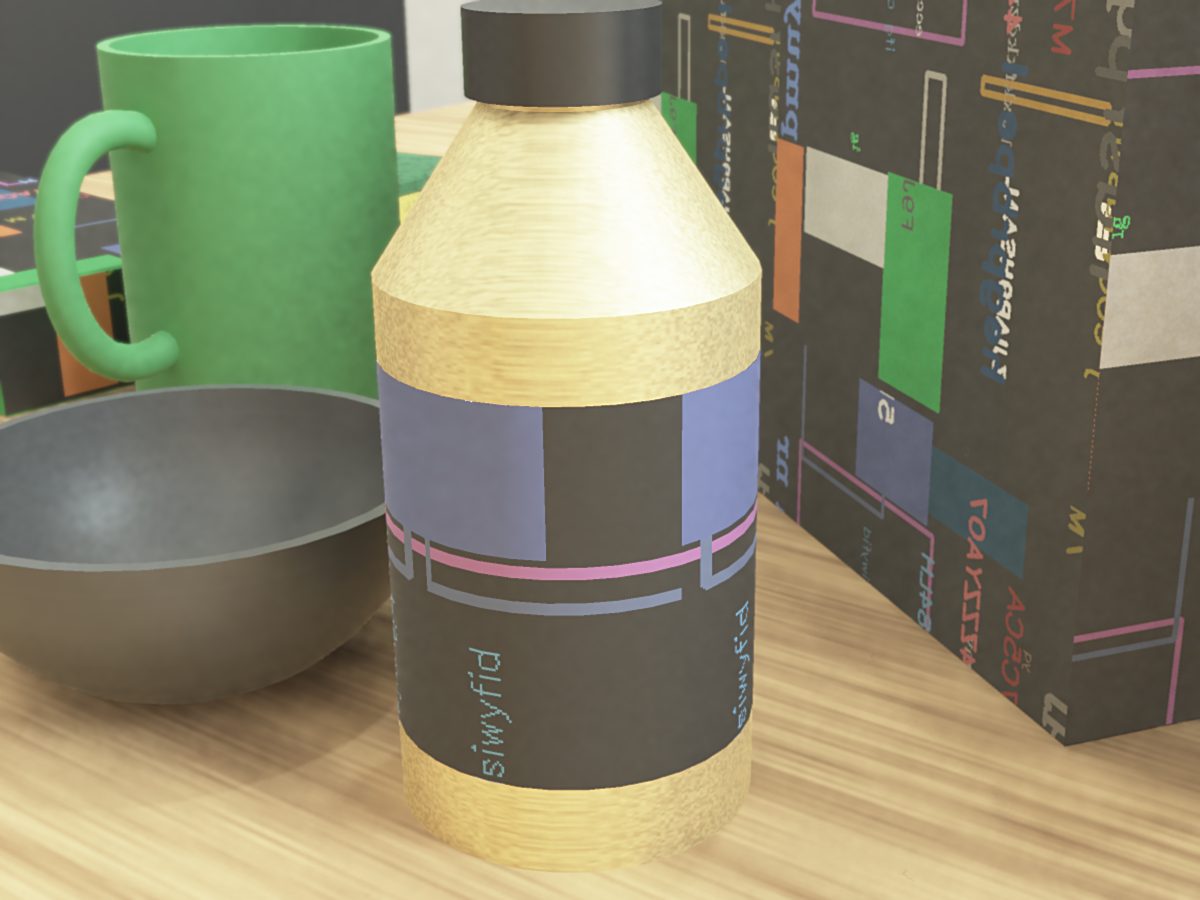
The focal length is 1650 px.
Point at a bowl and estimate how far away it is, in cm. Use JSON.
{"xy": [190, 506], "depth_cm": 36.5}
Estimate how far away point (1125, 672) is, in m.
0.293
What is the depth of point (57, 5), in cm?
99.7
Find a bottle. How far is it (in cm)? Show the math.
Pixel: (570, 458)
Edge pixels: (381, 436), (758, 436)
Size in the image = 758 − 381 = 377 px
True size ≈ 5.8 cm
Depth = focal length × true size ÷ size in the image = 1650 × 5.8 ÷ 377 = 25.4 cm
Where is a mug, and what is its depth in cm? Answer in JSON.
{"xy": [233, 206], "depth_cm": 42.9}
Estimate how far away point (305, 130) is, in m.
0.428
